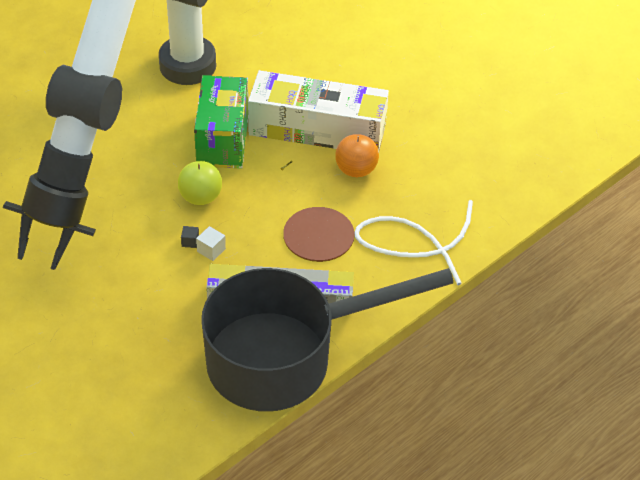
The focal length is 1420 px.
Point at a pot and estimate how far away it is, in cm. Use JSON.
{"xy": [281, 333], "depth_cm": 195.3}
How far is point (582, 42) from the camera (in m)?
2.374
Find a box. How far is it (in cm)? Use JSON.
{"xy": [222, 121], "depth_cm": 211.8}
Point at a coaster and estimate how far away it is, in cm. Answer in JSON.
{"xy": [318, 234], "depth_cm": 207.4}
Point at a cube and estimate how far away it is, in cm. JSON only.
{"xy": [211, 243], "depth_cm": 202.5}
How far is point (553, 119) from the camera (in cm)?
225.0
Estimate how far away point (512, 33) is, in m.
2.386
